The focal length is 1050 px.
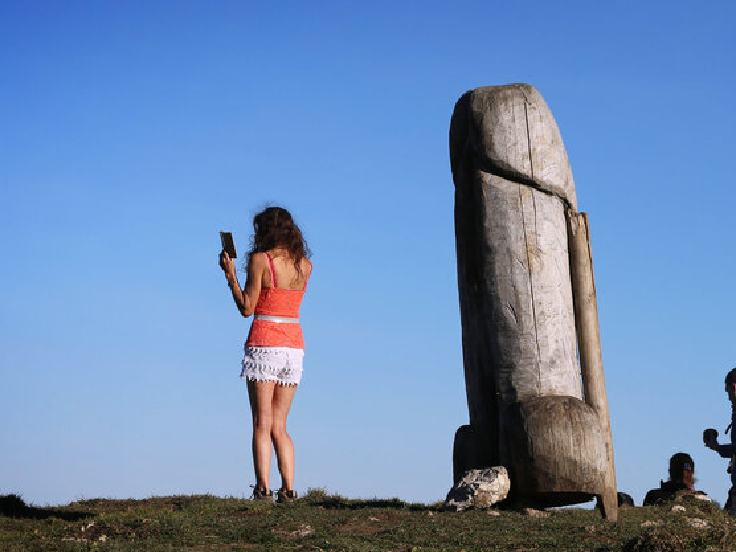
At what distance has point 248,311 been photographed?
1025cm

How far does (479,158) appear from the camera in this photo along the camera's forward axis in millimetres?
9702

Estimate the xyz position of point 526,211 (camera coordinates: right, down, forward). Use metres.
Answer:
(1.43, -0.59, 9.49)

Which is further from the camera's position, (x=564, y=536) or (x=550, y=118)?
(x=550, y=118)

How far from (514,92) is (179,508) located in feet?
16.6

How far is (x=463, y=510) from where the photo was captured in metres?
8.96

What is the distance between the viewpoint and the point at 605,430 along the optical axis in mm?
9439

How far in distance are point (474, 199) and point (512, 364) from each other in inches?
62.4

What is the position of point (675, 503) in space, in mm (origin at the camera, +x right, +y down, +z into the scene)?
(3091, 2290, 10410)

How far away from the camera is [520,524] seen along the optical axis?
8.29 metres

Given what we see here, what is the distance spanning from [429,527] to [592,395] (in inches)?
87.1

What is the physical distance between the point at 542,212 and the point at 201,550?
13.7ft

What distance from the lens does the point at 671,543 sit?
711 centimetres

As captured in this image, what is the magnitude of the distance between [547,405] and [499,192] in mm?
2003

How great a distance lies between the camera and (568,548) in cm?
745

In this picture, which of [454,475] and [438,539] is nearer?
[438,539]

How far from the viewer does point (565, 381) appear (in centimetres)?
932

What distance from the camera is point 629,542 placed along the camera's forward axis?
24.3 feet

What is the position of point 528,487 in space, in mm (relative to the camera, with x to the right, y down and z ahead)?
(1372, 1808, 8920)

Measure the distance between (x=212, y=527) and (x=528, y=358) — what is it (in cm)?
305
